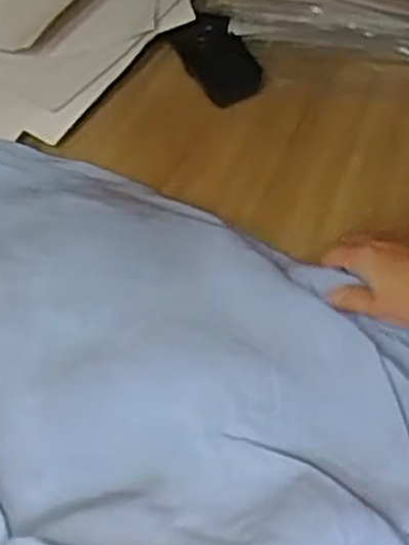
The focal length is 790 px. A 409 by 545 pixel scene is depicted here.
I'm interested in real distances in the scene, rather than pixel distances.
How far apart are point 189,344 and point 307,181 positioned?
18.6cm

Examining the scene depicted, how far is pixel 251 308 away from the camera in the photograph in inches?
20.06

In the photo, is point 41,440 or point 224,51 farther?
point 224,51

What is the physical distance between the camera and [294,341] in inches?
19.45

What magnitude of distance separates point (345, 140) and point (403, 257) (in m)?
0.192

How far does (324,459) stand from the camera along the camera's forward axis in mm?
462

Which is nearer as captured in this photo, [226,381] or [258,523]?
[258,523]

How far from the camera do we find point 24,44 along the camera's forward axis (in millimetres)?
692

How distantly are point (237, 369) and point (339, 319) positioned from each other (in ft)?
0.236

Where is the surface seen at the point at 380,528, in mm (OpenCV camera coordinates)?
(97, 139, 430)

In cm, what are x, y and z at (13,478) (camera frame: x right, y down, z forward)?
(-10.9, 11.9, 48.0)

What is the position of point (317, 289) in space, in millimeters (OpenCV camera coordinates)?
(74, 11, 509)

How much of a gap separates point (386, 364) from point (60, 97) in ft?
1.157

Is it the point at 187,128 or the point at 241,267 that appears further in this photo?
the point at 187,128

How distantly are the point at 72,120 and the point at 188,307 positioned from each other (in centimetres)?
22.0

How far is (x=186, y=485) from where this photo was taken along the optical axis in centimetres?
46.5

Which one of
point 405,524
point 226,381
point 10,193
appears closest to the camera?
point 405,524

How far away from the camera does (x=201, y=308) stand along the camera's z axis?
0.515 metres

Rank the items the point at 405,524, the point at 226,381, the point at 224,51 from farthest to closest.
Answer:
the point at 224,51 → the point at 226,381 → the point at 405,524

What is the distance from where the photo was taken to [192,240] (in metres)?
0.554

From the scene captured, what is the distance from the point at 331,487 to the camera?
439 mm

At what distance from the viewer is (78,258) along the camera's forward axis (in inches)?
21.57

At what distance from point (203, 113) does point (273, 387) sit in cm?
27.3
